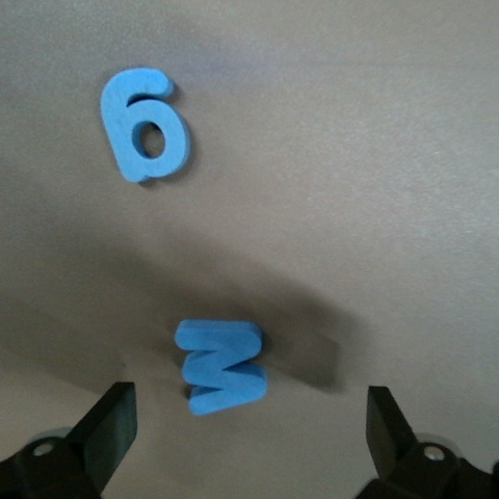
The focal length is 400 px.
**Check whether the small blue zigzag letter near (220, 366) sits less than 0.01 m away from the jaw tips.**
No.

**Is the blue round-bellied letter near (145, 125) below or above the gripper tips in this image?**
Above.

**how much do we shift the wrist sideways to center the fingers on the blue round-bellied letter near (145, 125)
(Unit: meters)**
Left by 0.032 m.

